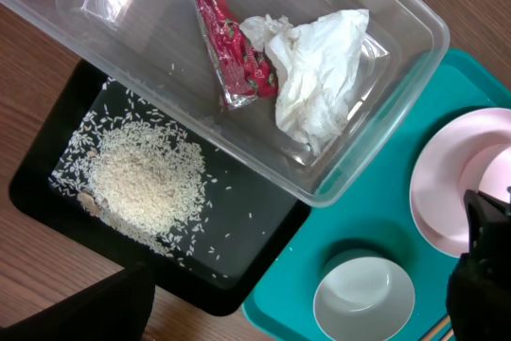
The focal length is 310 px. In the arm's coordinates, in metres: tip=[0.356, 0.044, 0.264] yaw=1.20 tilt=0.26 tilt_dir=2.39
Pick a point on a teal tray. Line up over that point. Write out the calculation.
Teal tray: at (367, 221)
Where the gripper would land: (278, 151)
Offset right in the picture ≈ 0.111 m
Offset up in the picture ≈ -0.089 m
Picture right, in the arm's axes = (cos(yaw), sin(yaw)) = (cos(1.20), sin(1.20)) = (0.362, 0.932)
Picture up, in the arm's axes = (-sin(yaw), cos(yaw)) = (-0.932, 0.362)
Move = offset right × picture right + offset up × picture up = 0.111 × (0.362, 0.932) + (-0.089) × (-0.932, 0.362) = (0.123, 0.071) m
Goal = tip + move = (0.356, 0.044) + (0.123, 0.071) = (0.479, 0.115) m
Length of the move = √(0.123² + 0.071²) = 0.142 m
Lined up to begin with (within 0.02 m)? 0.142 ≥ 0.02, so no
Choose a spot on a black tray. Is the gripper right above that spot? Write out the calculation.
Black tray: at (218, 296)
Where the gripper would land: (278, 151)
Offset right in the picture ≈ -0.077 m
Offset up in the picture ≈ -0.182 m
Picture right, in the arm's axes = (cos(yaw), sin(yaw)) = (cos(1.20), sin(1.20)) = (0.362, 0.932)
Picture up, in the arm's axes = (-sin(yaw), cos(yaw)) = (-0.932, 0.362)
Move = offset right × picture right + offset up × picture up = -0.077 × (0.362, 0.932) + (-0.182) × (-0.932, 0.362) = (0.142, -0.138) m
Goal = tip + move = (0.356, 0.044) + (0.142, -0.138) = (0.498, -0.094) m
Length of the move = √(0.142² + (-0.138)²) = 0.198 m
Lined up (within 0.02 m)? 0.198 ≥ 0.02, so no
